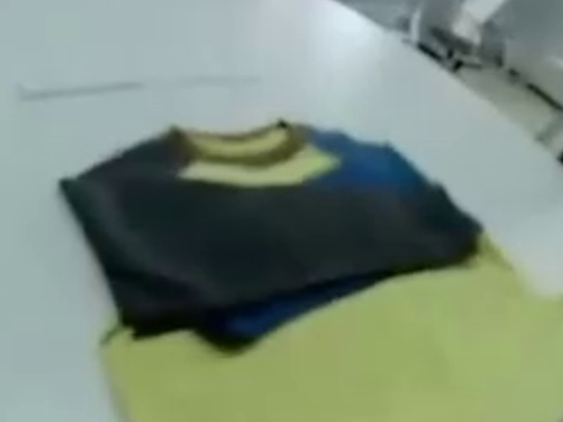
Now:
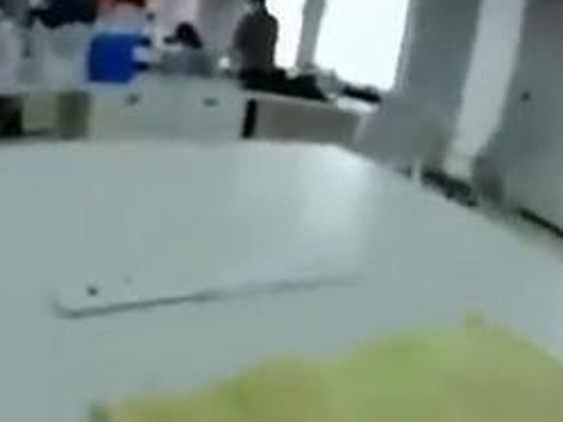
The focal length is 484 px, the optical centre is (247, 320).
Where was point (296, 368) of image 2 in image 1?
[178, 128]
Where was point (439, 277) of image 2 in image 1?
[342, 90]
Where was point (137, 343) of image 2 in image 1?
[73, 111]
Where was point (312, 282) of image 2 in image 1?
[221, 80]
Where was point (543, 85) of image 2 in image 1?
out of view
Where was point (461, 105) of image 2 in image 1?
out of view
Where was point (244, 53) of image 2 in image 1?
out of view
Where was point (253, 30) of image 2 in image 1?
out of view
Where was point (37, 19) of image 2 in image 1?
out of view
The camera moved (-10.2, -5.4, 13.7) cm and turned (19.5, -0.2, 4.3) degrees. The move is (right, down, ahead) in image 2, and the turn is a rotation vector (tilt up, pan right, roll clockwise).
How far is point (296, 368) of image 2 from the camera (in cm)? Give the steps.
Same point in image 1: (178, 128)
Lens distortion: too large to triangulate
Estimated depth ≈ 31.5 cm
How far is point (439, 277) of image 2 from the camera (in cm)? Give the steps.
Same point in image 1: (342, 90)
Lens distortion: too large to triangulate
Estimated depth ≈ 50.4 cm
